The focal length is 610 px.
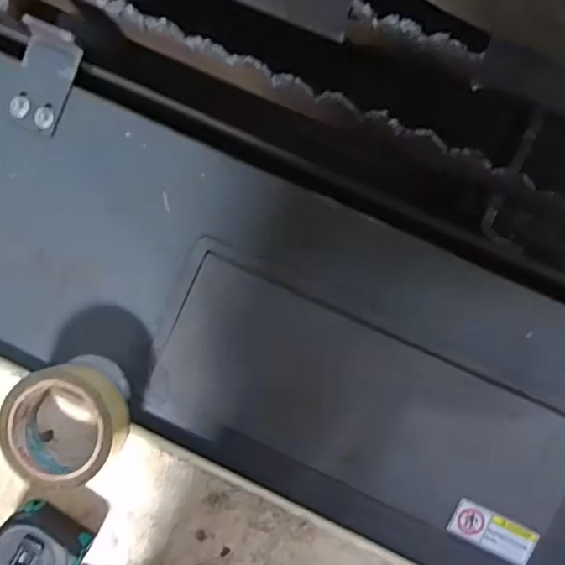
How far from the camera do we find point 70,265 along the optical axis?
1.823 ft

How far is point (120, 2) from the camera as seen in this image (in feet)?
1.780

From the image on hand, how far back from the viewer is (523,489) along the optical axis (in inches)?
20.65

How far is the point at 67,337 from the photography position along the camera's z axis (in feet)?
1.824

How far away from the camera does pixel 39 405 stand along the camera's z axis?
1.744 ft

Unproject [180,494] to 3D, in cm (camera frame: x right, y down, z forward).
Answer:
(-9.0, 18.8, 52.4)

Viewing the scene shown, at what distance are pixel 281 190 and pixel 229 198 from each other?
0.046m

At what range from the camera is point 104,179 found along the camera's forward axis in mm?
555

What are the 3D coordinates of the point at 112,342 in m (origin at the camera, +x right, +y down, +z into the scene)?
(-0.158, 0.055, 0.555)

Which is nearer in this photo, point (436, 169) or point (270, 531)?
point (270, 531)

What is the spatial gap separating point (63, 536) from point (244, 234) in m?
0.305

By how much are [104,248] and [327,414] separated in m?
0.253

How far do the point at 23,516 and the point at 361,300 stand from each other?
348 millimetres

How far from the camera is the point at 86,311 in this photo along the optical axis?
555mm

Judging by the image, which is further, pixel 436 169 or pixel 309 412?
pixel 436 169

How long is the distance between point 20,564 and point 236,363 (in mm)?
251

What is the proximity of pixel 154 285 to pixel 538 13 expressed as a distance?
349mm

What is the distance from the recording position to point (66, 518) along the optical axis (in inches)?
20.17

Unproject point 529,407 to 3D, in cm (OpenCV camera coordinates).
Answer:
(20.9, 10.7, 52.9)

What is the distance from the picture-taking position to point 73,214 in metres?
0.559
